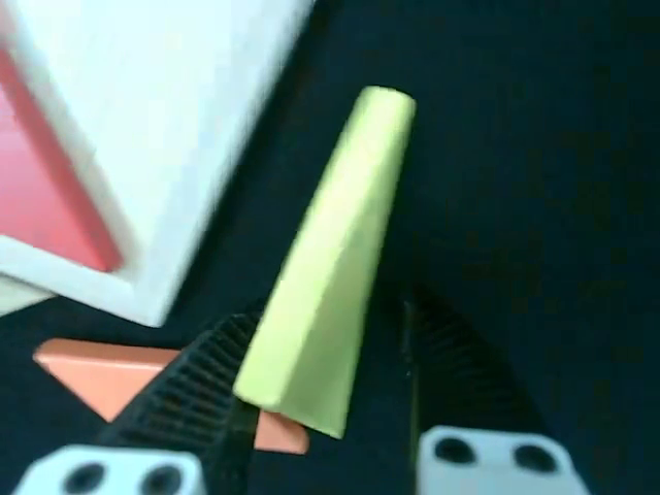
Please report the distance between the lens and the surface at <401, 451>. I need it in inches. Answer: approximately 5.5 inches
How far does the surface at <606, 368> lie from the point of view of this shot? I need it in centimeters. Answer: approximately 12.6 centimeters
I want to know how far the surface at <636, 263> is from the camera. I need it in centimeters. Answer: approximately 11.3 centimeters
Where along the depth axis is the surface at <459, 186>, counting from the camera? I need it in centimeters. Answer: approximately 10.6 centimeters
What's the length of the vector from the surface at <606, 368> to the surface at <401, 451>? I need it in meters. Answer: approximately 0.061 meters
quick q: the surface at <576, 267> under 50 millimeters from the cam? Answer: no
